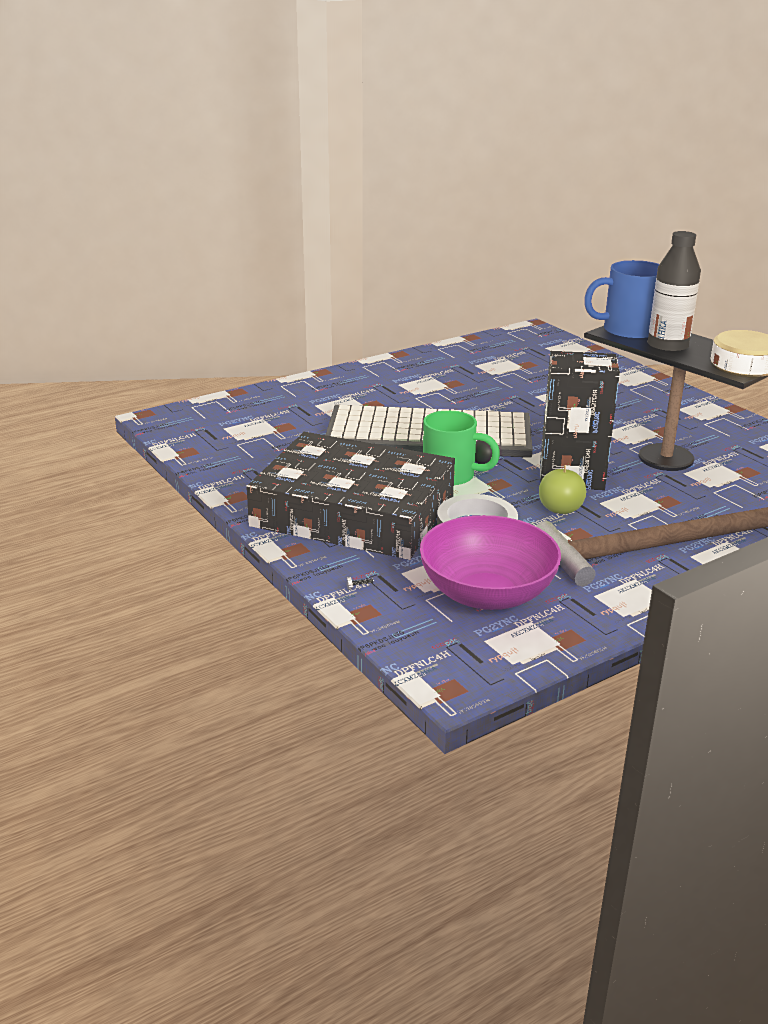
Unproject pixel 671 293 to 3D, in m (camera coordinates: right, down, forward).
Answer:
(0.376, -0.286, 1.392)

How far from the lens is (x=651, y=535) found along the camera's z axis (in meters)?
1.296

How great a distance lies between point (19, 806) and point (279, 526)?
92.4 cm

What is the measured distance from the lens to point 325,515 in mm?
1298

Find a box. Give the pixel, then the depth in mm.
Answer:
(580, 415), 1392 mm

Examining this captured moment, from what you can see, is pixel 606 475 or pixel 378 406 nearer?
pixel 606 475

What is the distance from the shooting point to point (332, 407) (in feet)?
5.493

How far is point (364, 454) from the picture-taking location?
1398 mm

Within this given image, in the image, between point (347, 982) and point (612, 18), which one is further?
point (612, 18)

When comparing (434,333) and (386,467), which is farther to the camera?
(434,333)

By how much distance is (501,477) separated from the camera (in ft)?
4.832

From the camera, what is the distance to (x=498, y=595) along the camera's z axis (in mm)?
1137

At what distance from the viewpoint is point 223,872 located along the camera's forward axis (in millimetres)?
1776

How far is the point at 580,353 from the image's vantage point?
1410 millimetres

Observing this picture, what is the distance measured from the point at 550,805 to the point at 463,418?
81.6 centimetres

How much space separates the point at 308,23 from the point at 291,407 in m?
1.127

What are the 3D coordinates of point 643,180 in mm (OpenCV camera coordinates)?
(842, -1076, 3454)

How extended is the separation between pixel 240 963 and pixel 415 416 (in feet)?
2.869
